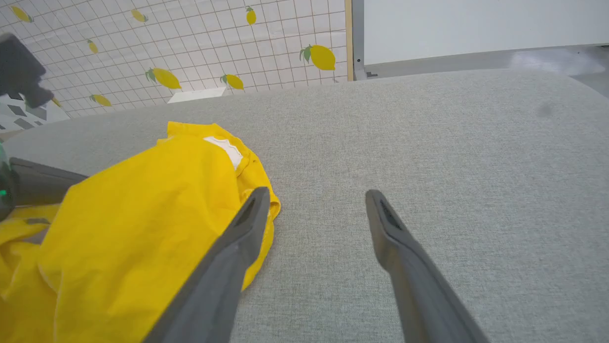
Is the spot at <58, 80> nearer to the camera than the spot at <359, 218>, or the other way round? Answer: The spot at <359, 218>
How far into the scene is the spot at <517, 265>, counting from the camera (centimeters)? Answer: 16.8 centimetres
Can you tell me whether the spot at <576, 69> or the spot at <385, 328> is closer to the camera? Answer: The spot at <385, 328>
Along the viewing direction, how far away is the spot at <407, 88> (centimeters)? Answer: 34.6 centimetres
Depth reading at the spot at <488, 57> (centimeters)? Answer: 96.3 centimetres
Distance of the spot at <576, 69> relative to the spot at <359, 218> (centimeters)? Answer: 143.0 centimetres
